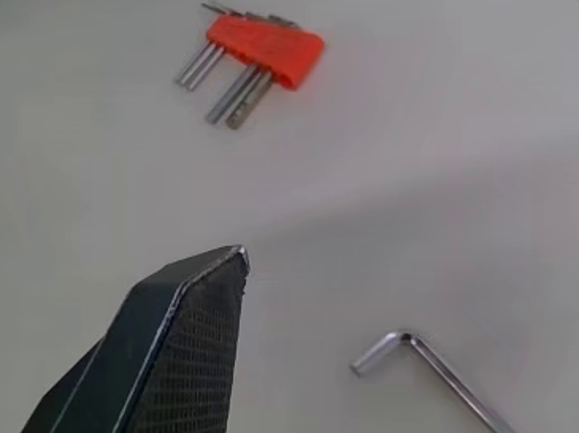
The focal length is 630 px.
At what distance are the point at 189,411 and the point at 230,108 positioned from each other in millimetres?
215

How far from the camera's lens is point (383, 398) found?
0.20 metres

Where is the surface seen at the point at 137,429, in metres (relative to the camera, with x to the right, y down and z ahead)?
(-0.015, 0.021, 0.062)

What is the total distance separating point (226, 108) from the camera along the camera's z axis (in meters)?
0.28

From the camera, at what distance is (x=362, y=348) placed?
0.21 metres

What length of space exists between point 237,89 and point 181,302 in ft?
0.72

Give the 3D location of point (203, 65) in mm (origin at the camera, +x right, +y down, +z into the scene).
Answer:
(-38, -68, 289)

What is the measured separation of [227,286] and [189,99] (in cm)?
19.7

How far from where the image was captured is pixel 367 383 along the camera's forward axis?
8.03 inches

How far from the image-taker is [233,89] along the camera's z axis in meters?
0.28

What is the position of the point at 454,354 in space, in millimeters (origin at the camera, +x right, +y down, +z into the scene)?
(57, 48, 212)

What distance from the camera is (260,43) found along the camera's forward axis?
11.44 inches

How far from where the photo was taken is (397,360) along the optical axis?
8.27 inches

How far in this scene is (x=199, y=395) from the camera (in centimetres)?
7.7

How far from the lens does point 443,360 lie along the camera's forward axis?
21.0cm
